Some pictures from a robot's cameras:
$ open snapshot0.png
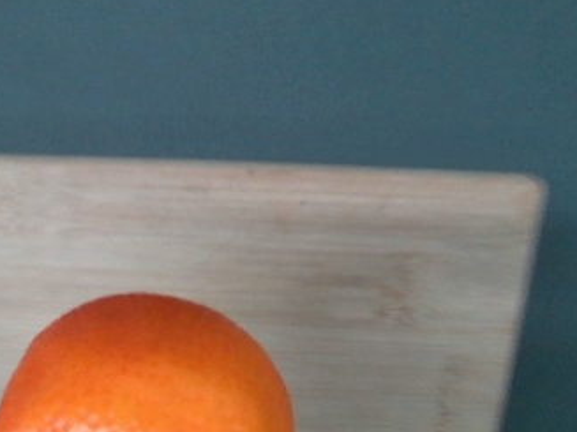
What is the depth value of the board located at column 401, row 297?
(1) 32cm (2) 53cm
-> 1
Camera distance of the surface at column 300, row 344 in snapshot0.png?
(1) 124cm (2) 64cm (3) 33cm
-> 3
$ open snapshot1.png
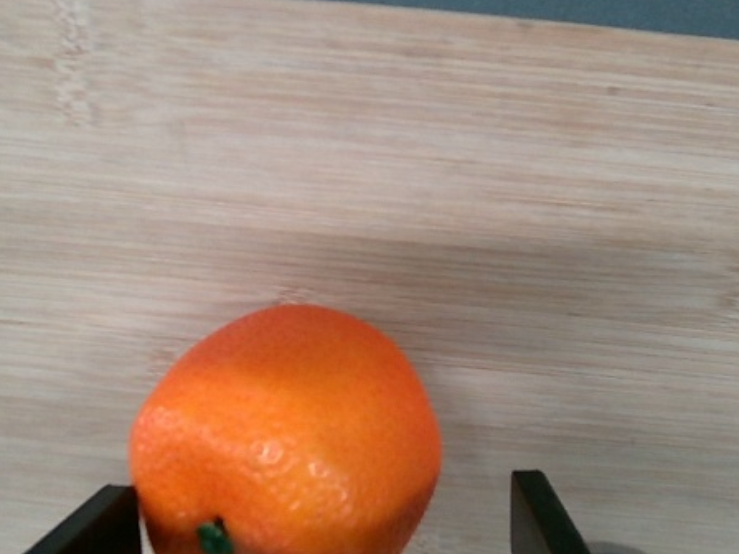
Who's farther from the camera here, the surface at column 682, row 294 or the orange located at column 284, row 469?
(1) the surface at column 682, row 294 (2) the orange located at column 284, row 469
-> 1
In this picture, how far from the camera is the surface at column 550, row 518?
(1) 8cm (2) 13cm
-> 2
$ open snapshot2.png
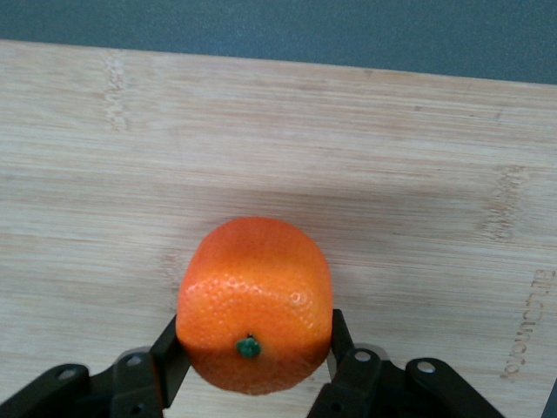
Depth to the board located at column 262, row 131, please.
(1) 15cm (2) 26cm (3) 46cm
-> 1
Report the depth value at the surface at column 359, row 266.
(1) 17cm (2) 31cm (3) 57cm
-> 1
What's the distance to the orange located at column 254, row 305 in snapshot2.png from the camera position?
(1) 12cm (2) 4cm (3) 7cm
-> 1
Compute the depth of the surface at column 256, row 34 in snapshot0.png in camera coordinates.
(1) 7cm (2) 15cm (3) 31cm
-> 3
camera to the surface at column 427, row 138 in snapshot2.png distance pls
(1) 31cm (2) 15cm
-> 2
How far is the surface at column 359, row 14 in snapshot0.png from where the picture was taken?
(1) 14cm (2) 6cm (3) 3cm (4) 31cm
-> 4
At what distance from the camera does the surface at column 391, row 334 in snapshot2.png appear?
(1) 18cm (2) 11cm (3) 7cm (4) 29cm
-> 1
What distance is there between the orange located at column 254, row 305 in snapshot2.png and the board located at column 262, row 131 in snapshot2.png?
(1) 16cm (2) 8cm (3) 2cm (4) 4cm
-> 2
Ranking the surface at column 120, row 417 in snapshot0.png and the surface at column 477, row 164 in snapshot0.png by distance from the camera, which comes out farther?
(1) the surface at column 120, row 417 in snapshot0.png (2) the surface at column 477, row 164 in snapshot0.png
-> 2
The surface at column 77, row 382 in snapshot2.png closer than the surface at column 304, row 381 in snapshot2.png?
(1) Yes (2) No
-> 1
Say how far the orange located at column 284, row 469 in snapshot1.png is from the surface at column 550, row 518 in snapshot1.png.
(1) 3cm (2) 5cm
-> 2
